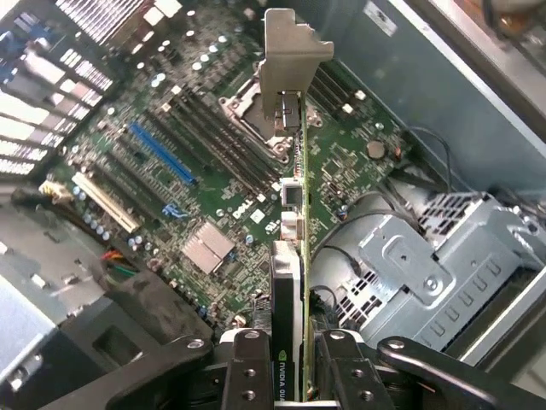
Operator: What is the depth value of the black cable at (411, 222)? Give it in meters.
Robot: That's 0.315 meters.
